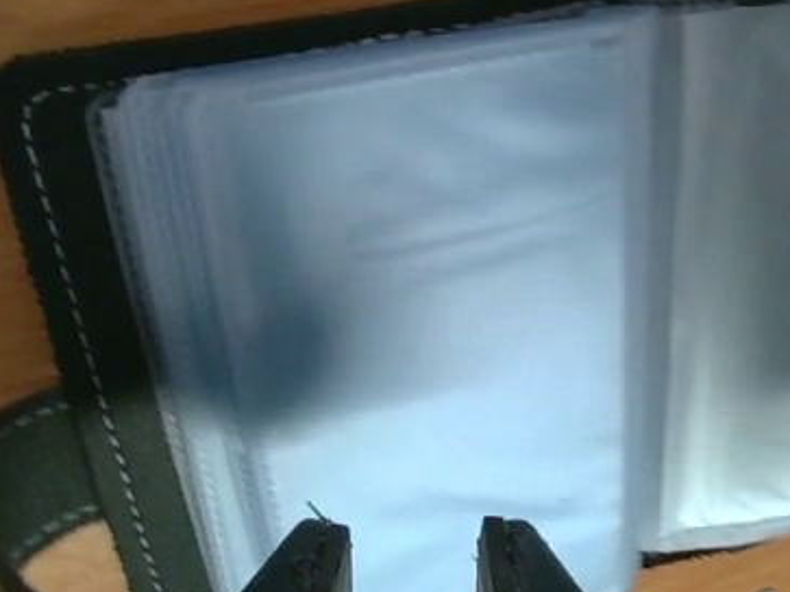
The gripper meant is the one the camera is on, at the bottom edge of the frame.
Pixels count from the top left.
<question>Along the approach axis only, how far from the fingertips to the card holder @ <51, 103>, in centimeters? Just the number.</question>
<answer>1.9</answer>
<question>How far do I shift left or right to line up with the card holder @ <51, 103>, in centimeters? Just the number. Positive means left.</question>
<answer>+4.0</answer>
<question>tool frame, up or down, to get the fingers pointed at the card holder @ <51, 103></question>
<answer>up</answer>
